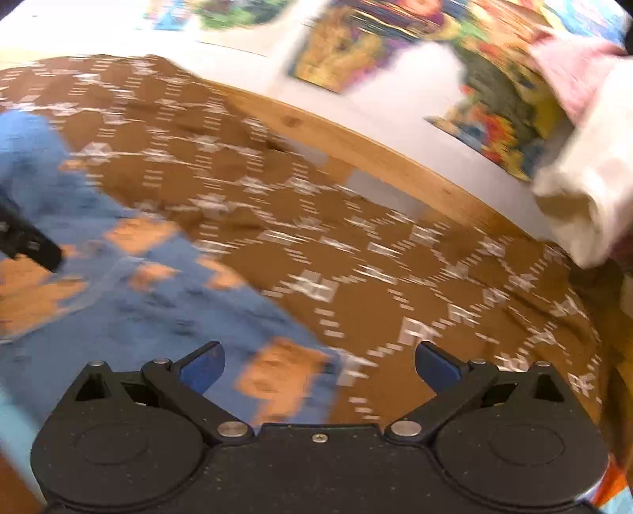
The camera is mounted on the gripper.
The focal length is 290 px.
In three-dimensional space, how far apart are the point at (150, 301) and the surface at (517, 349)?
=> approx. 31.9 centimetres
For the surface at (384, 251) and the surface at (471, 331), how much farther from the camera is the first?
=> approx. 12.6 centimetres
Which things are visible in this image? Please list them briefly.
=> Black gripper, brown patterned cloth, blue and orange fabric, wooden rail, colourful pictures, white and pink cloth
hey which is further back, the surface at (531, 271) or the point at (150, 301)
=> the surface at (531, 271)
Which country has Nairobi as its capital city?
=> Nairobi is the capital city of Kenya.
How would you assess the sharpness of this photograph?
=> The photograph is rather soft and slightly blurred, with little fine detail visible.
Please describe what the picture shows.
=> A black two-fingered gripper is positioned before a brown cloth with white patterns and a blue and orange fabric, with a curved wooden rail and colourful pictures on a white surface beyond.
